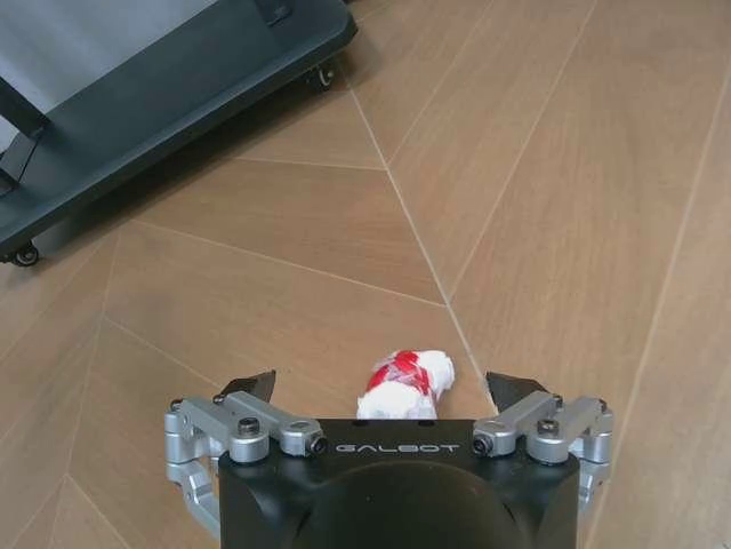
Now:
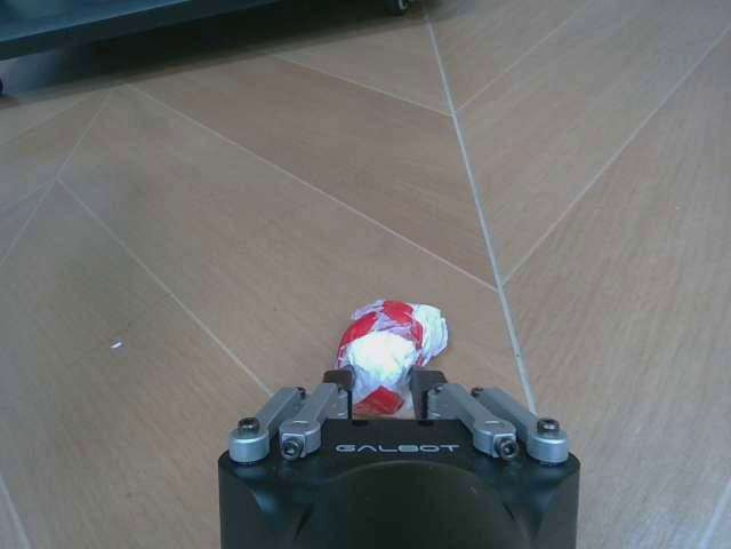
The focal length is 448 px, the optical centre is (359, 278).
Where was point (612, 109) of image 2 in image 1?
[506, 124]
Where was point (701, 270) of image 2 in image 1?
[592, 243]
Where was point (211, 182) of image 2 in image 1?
[217, 283]
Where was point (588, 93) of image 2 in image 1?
[486, 116]
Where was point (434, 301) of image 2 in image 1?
[402, 329]
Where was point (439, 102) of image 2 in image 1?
[373, 160]
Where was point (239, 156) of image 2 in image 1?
[232, 255]
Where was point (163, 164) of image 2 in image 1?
[177, 279]
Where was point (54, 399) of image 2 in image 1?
[152, 487]
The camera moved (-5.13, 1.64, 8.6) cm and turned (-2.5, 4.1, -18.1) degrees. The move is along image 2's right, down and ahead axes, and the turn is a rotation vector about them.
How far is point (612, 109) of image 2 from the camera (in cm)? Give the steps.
In image 1: (506, 124)
Lens distortion: small
Without the rotation = (506, 124) rotated by (2.5, -4.1, 18.1) degrees = (516, 154)
Parallax in x = 516 - 612 = -96 px
Pixels from centre = 516 - 359 = 157 px
Depth = (focal length * move right - pixels from centre * move ahead) / parallax = (448 * (-5.13) - 157 * 8.6) / (-96) = (-2298.24 - 1350.2) / (-96) = -3648.44 / (-96) = 38.0 cm
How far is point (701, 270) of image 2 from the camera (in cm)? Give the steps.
In image 1: (592, 243)
Lens distortion: small
Without the rotation = (592, 243) rotated by (2.5, -4.1, 18.1) degrees = (556, 292)
Parallax in x = 556 - 701 = -145 px
Pixels from centre = 556 - 359 = 197 px
Depth = (focal length * move right - pixels from centre * move ahead) / parallax = (448 * (-5.13) - 197 * 8.6) / (-145) = (-2298.24 - 1694.2) / (-145) = -3992.44 / (-145) = 27.5 cm
